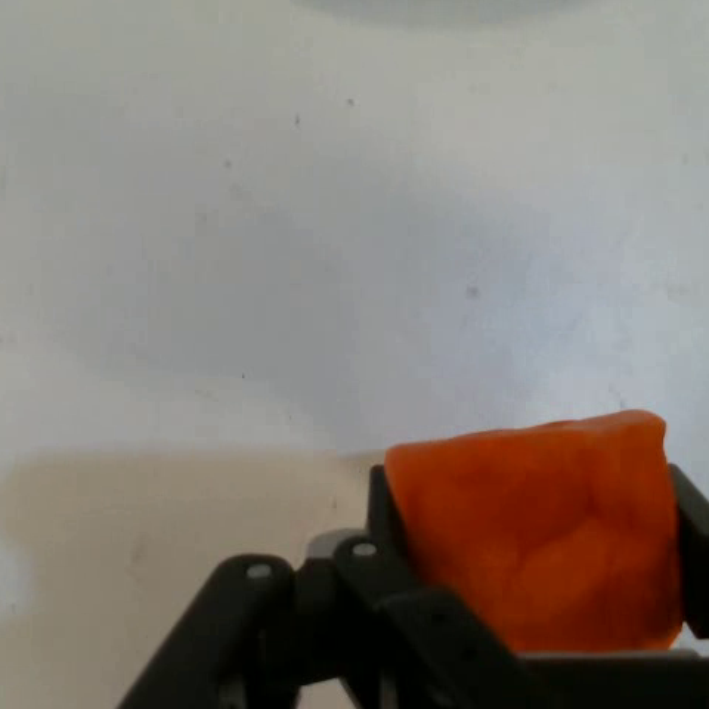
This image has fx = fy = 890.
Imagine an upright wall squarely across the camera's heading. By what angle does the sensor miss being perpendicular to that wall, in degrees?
5
